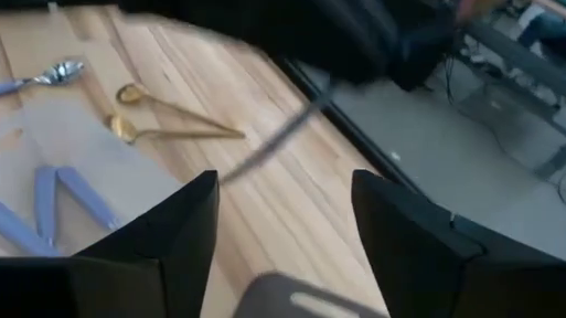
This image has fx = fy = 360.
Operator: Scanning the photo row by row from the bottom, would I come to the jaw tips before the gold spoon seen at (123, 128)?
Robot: Yes.
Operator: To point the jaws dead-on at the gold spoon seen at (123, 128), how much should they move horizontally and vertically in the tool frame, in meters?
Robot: Shift 0.180 m left and 0.108 m down.
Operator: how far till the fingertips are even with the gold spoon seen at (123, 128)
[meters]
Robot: 0.316 m in the pointing direction.
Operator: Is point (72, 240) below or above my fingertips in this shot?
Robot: In the shot, point (72, 240) is below the fingertips.
